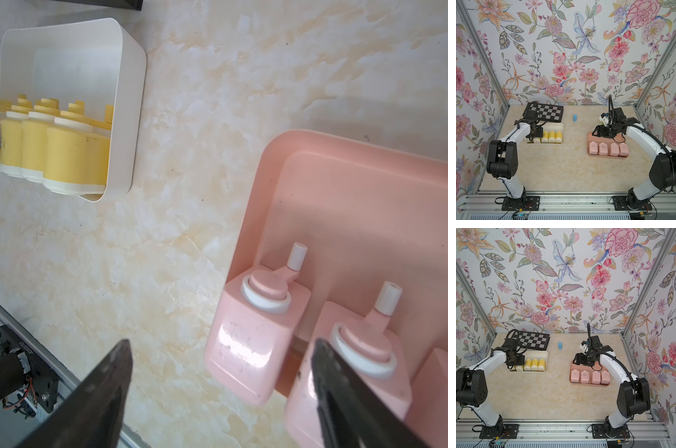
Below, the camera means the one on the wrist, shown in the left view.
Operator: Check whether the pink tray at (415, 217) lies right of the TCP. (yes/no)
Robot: yes
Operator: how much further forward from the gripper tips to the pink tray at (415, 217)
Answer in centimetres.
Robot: 9.9 cm
